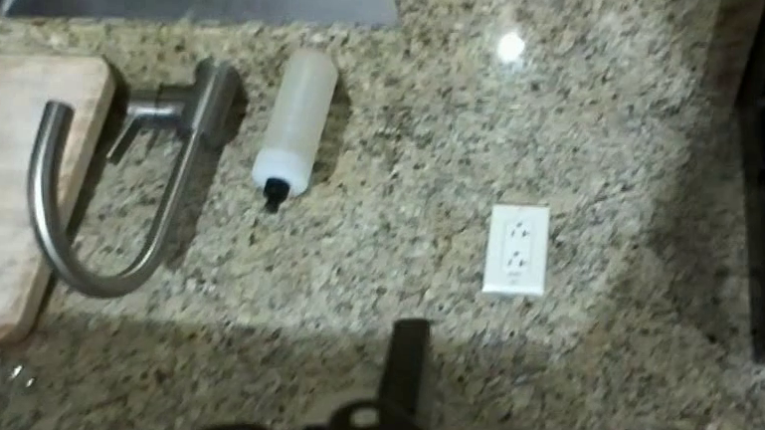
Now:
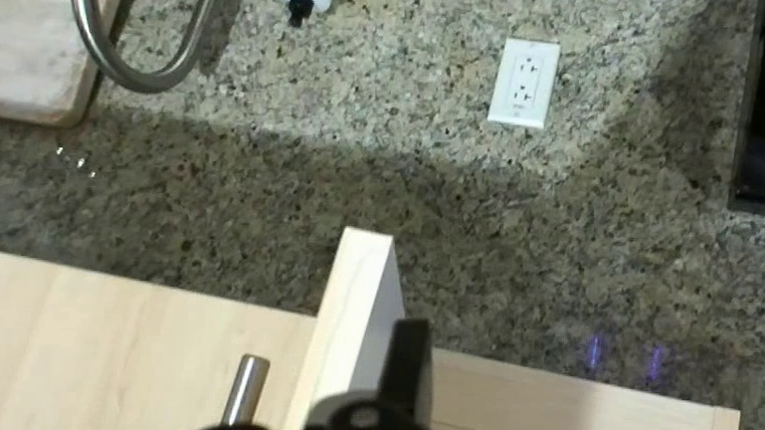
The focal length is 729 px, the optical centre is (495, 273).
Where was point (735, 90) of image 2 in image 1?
[735, 237]
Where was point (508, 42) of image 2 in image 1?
[495, 208]
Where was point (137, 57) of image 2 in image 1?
[95, 258]
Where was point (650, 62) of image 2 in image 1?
[643, 216]
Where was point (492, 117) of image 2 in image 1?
[488, 288]
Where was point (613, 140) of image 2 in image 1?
[618, 300]
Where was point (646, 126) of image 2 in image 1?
[650, 282]
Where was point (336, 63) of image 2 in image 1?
[315, 245]
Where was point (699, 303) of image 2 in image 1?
out of view
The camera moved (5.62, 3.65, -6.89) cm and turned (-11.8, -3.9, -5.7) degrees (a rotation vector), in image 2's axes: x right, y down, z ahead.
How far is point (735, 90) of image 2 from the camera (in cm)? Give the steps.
In image 1: (735, 237)
Lens distortion: small
Corrected for the turn = (735, 237) rotated by (11.8, 3.9, 5.7) degrees = (810, 108)
Parallax in x = 810 - 735 = 75 px
Pixels from centre = 810 - 495 = 315 px
Depth = (focal length * move right - pixels from centre * move ahead) / parallax = (729 * 5.62 - 315 * (-6.89)) / 75 = (4096.98 - (-2170.35)) / 75 = 6267.33 / 75 = 83.6 cm
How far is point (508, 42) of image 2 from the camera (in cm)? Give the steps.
In image 1: (495, 208)
Lens distortion: small
Corrected for the turn = (495, 208) rotated by (11.8, 3.9, 5.7) degrees = (560, 54)
Parallax in x = 560 - 508 = 52 px
Pixels from centre = 560 - 495 = 65 px
Depth = (focal length * move right - pixels from centre * move ahead) / parallax = (729 * 5.62 - 65 * (-6.89)) / 52 = (4096.98 - (-447.85)) / 52 = 4544.83 / 52 = 87.4 cm
